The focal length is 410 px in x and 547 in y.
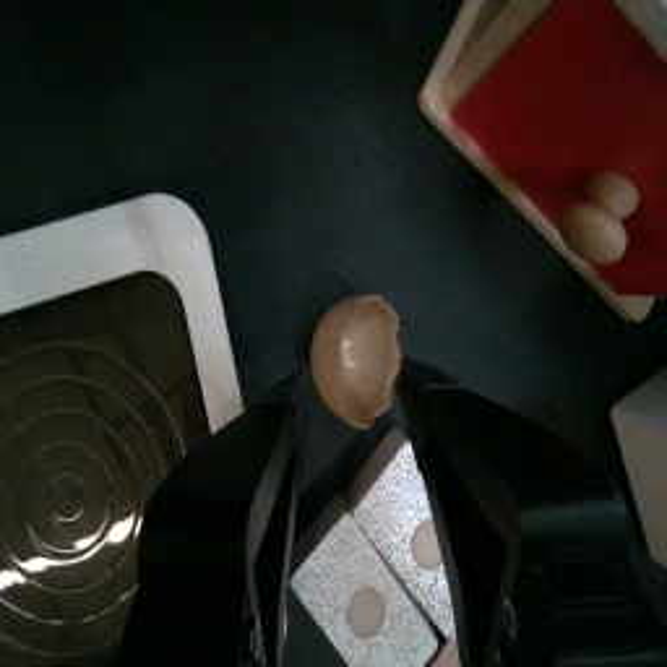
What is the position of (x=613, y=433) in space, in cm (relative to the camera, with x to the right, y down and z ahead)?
(15.8, 4.4, 23.0)

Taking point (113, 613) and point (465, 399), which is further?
point (113, 613)

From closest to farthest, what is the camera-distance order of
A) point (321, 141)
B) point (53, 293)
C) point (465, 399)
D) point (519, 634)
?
point (519, 634) → point (465, 399) → point (53, 293) → point (321, 141)

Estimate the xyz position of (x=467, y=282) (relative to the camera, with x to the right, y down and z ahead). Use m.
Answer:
(0.069, -0.019, 0.213)

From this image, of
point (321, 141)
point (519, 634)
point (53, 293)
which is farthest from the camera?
point (321, 141)

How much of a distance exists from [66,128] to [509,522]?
20.6 centimetres

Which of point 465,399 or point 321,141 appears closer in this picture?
point 465,399

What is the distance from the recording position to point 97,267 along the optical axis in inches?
6.58

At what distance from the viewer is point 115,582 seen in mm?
171

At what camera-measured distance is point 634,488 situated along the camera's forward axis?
0.23 metres

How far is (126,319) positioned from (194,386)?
0.04m

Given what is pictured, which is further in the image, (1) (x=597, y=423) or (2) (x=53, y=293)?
(1) (x=597, y=423)

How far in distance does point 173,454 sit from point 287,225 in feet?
0.31

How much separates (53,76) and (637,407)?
30.9cm

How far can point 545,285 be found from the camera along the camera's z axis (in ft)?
0.72

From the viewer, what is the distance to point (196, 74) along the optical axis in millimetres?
189

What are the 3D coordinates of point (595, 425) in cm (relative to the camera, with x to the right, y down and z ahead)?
(14.6, 4.0, 22.8)

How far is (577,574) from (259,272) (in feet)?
0.51

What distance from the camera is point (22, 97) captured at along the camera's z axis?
0.577 feet

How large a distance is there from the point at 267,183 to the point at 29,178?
10.2cm

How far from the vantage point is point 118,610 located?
0.562 feet

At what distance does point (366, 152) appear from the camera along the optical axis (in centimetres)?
20.3

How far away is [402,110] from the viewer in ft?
0.68
